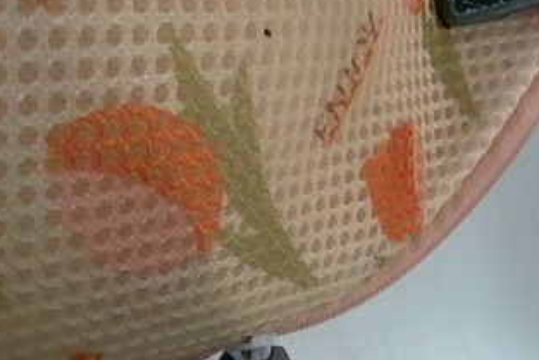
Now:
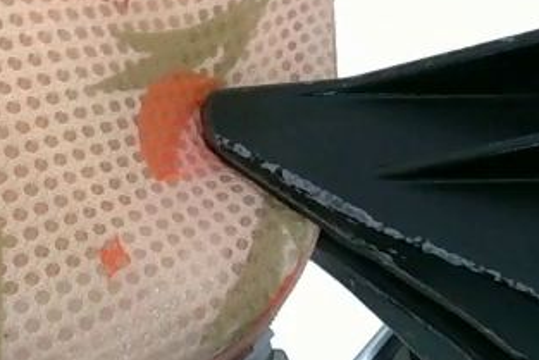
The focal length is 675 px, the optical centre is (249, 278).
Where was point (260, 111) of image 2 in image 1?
moved
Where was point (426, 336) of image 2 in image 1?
moved
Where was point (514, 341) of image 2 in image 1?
moved
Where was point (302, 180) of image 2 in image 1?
moved
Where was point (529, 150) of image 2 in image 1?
out of view
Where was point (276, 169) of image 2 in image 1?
moved
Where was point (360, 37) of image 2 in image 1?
out of view
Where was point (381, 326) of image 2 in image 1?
out of view
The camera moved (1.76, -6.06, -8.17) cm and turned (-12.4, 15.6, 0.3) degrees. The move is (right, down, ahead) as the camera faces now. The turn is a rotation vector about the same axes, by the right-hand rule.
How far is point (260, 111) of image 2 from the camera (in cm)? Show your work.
In image 1: it moved, so can't triangulate
Depth ≈ 13.0 cm
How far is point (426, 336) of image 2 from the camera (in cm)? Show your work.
In image 1: it moved, so can't triangulate
Depth ≈ 12.8 cm
